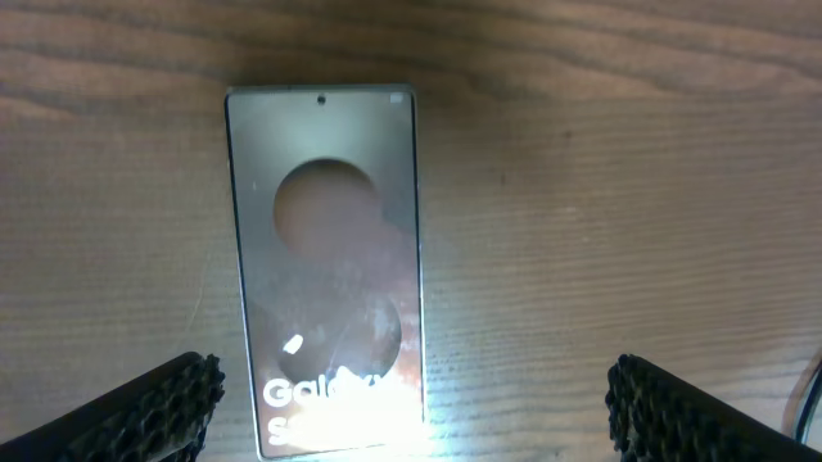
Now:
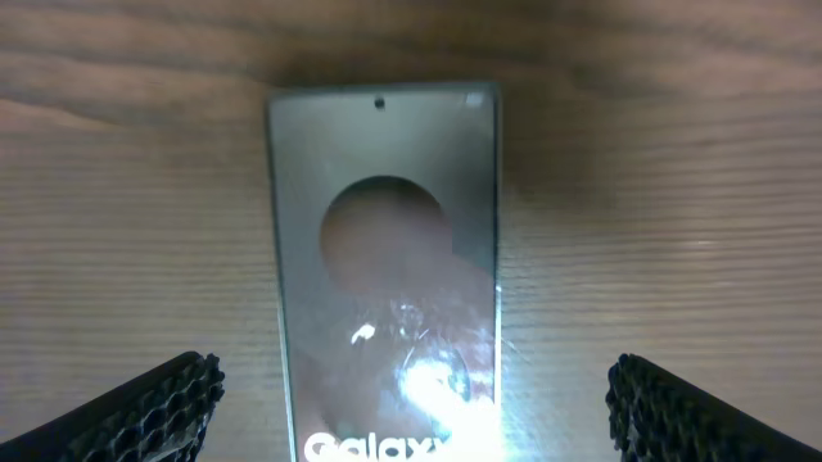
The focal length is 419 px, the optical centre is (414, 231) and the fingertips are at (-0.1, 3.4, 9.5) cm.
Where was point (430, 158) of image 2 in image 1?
[363, 144]
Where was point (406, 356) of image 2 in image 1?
[349, 308]
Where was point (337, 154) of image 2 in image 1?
[286, 141]
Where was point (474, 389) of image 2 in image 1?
[404, 330]
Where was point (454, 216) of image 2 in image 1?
[383, 191]
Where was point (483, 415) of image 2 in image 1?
[413, 354]
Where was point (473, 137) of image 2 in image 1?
[396, 128]
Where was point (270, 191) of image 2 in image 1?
[229, 173]
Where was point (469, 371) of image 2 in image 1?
[400, 318]
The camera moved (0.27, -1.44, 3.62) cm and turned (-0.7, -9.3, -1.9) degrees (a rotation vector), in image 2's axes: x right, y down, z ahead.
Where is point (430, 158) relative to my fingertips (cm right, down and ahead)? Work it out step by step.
Same point in image 1: (363, 144)
Lens distortion: small
Corrected for the turn = (363, 144) rotated by (0.7, 9.3, 1.9) degrees = (434, 139)
Disparity in y = 139 - 158 = -19 px
Pixels from centre = 139 - 231 = -92 px
Depth = (focal length * move down - pixels from centre * move ahead) / disparity = (419 * (-1.44) - (-92) * 3.62) / (-19) = (-603.36 - (-333.04)) / (-19) = -270.32 / (-19) = 14.2 cm
Right of the camera = (x - centre x) * depth / focal length = (430 - 414) * 14.2 / 419 = 0.5 cm
Down from the camera = (y - centre y) * depth / focal length = (158 - 231) * 14.2 / 419 = -2.5 cm
Offset = (right, down, depth) - fingertips = (0.5, -2.5, 14.2) - (-0.1, 3.4, 9.5) = (0.6, -5.9, 4.7) cm
Would the fingertips close on that exact spot? no
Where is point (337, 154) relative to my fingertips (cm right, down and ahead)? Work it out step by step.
Same point in image 1: (286, 141)
Lens distortion: small
Corrected for the turn = (286, 141) rotated by (0.7, 9.3, 1.9) degrees = (360, 136)
Disparity in x = 360 - 337 = 23 px
Pixels from centre = 360 - 414 = -54 px
Depth = (focal length * move right - pixels from centre * move ahead) / disparity = (419 * 0.27 - (-54) * 3.62) / 23 = (113.13 - (-195.48)) / 23 = 308.61 / 23 = 13.4 cm
Right of the camera = (x - centre x) * depth / focal length = (337 - 414) * 13.4 / 419 = -2.5 cm
Down from the camera = (y - centre y) * depth / focal length = (154 - 231) * 13.4 / 419 = -2.5 cm
Offset = (right, down, depth) - fingertips = (-2.5, -2.5, 13.4) - (-0.1, 3.4, 9.5) = (-2.4, -5.9, 3.9) cm
Would the fingertips close on that exact spot? no
